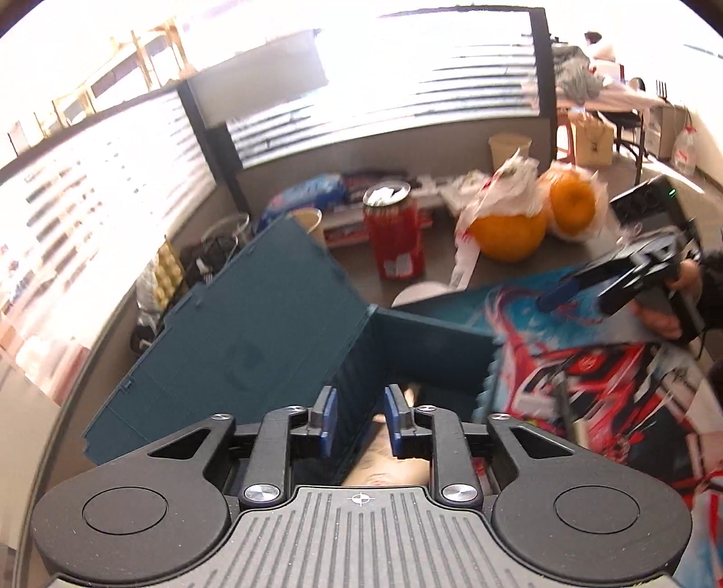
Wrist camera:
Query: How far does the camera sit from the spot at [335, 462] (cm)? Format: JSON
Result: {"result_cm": 26.4}
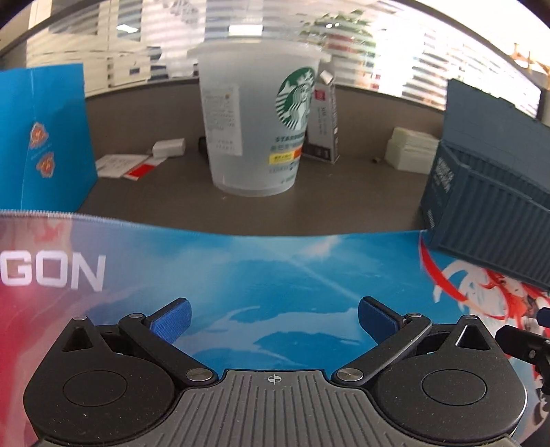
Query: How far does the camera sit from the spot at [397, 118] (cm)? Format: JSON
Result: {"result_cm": 41.8}
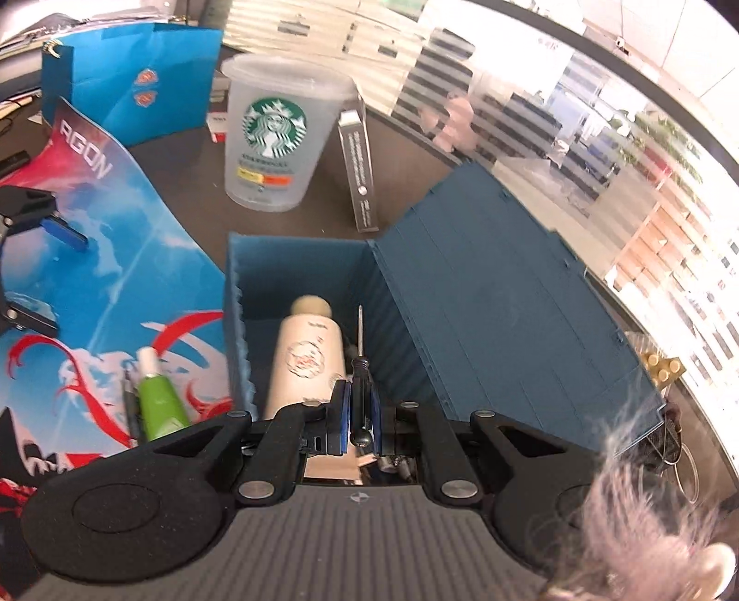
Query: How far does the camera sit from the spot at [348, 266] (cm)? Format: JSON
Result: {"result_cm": 27.8}
